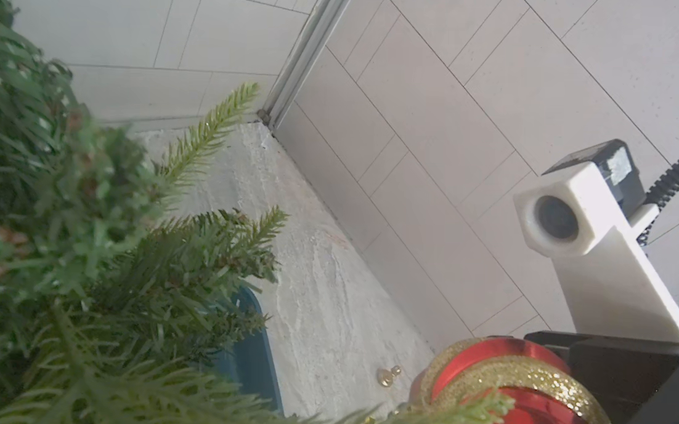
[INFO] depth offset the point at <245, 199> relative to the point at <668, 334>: 498 mm
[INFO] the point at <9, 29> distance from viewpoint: 122 mm
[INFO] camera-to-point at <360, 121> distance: 749 mm
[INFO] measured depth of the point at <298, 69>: 771 mm
